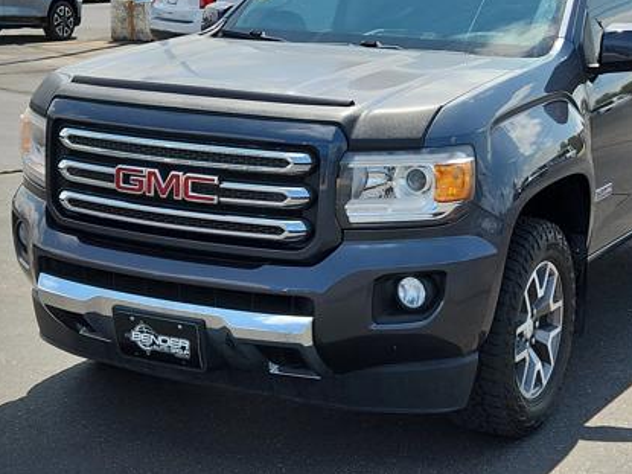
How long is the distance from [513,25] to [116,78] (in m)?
1.68

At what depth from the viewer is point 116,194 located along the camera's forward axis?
14.8 feet

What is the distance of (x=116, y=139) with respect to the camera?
4.47 meters

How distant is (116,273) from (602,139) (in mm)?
2167

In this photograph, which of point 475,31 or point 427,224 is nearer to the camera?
point 427,224

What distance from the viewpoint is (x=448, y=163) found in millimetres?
4224

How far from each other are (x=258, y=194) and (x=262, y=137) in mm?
186

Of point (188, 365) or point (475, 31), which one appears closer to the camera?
point (188, 365)

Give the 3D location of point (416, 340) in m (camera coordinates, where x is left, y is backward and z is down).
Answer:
(-0.32, -4.23, 0.33)

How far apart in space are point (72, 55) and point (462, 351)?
52.9 feet

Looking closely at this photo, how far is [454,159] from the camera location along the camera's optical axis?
13.9 ft

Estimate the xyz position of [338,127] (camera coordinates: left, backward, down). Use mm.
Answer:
(-73, -4183, -350)

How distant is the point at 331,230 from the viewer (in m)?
4.19

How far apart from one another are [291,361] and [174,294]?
1.46ft

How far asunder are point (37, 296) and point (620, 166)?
257cm

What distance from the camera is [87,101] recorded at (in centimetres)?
459

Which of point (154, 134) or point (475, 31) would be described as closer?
point (154, 134)

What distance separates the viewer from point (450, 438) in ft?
16.2

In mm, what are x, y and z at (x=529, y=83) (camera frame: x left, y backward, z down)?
(-784, -4788, -566)

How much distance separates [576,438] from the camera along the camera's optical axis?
4.96 metres

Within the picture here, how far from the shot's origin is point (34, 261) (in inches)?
186
